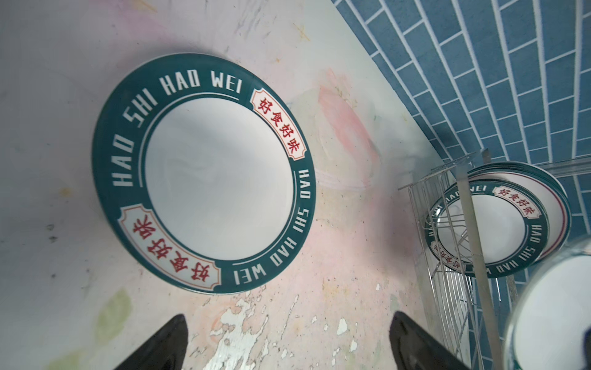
1. Which side of the image would the dish rack @ 458,302 move toward on its way to the plate @ 204,167, the left or the right?
Options: left | right
left
2. Is the plate @ 204,167 narrow enough to fit between gripper fingers opened all the way to 100 millimeters?
Options: Yes | No
No
3. Please state whether the plate @ 204,167 is down or up from the dish rack @ 458,302 in the image frame.
Options: up | down
up
4. which direction in depth does the dish rack @ 458,302 travel to get to the plate @ 204,167: farther from the camera or closer to it?
Options: farther | closer
closer
